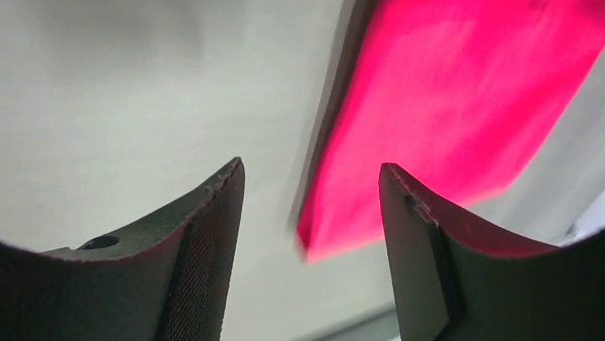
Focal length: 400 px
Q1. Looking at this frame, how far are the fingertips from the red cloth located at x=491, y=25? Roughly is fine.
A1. Around 15 cm to the red cloth located at x=491, y=25.

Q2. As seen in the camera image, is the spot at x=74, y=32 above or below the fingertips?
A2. The spot at x=74, y=32 appears above the fingertips in the camera image.

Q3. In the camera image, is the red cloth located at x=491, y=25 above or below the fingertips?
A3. In the camera image, the red cloth located at x=491, y=25 is above the fingertips.

